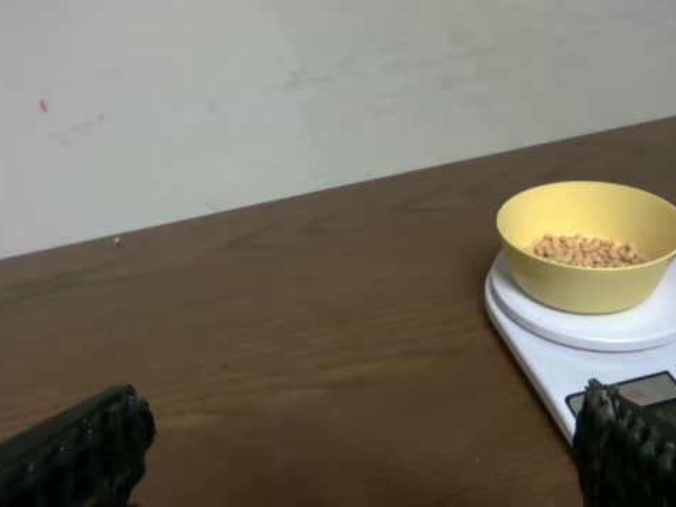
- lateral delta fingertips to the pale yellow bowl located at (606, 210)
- right: 181 millimetres
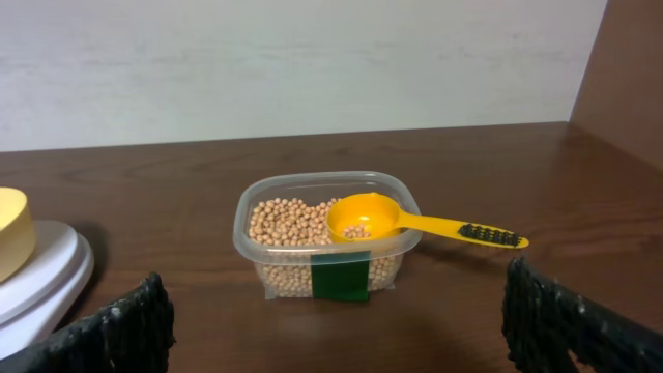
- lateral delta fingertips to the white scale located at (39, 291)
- left: 231 millimetres
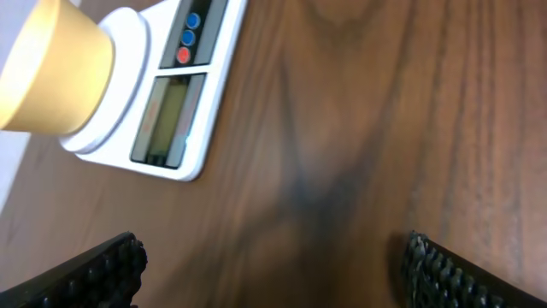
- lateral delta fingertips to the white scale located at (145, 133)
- left: 93 millimetres
